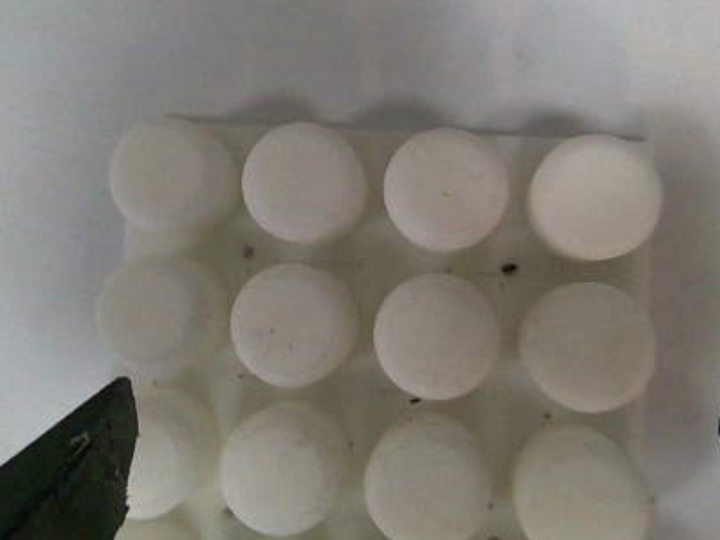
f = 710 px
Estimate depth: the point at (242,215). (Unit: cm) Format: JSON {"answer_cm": 16.0}
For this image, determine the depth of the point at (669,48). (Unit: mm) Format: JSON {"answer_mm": 165}
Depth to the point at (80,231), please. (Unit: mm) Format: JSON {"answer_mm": 182}
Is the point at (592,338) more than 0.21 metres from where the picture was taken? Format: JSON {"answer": false}
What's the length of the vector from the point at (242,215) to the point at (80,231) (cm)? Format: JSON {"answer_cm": 5.1}
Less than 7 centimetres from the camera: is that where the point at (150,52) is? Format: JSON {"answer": false}
